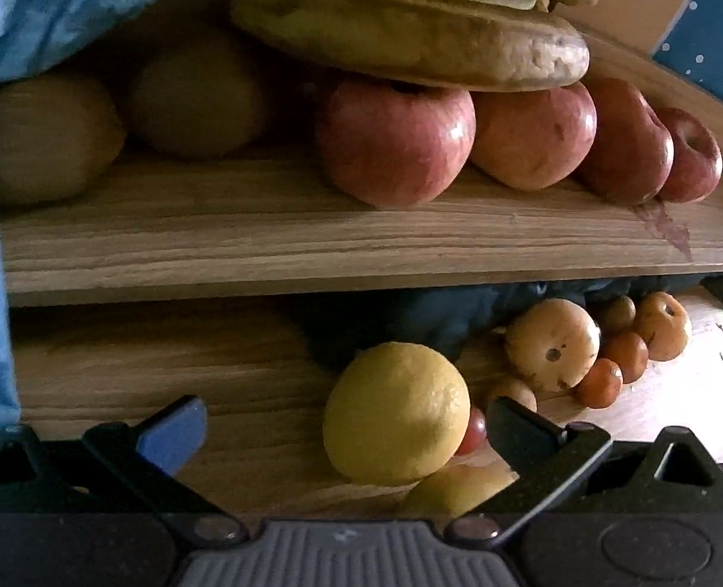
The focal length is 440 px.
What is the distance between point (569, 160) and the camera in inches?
6.64

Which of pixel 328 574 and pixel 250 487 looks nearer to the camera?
pixel 328 574

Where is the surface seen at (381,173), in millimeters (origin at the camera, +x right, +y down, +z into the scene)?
(6, -38, 138)

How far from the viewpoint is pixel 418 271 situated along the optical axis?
166 millimetres

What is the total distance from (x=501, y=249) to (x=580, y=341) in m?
0.068

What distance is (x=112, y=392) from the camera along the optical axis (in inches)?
6.83

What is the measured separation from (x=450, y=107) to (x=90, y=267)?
13.3cm

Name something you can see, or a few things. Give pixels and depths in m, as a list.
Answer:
- round yellow citrus (396,413): 0.153 m
- raised wooden shelf (343,237): 0.162 m

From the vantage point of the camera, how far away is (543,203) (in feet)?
0.657

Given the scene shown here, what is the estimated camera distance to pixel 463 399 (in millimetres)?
164

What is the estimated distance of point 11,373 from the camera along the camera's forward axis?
0.438ft

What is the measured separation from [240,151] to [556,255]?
0.146 meters

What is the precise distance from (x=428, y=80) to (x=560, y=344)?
0.143m

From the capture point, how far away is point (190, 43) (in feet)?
0.415

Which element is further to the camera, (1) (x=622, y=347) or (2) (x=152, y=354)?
(1) (x=622, y=347)

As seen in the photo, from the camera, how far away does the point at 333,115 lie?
5.14 inches

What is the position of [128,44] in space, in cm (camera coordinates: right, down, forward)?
(-8.3, -9.0, 12.4)
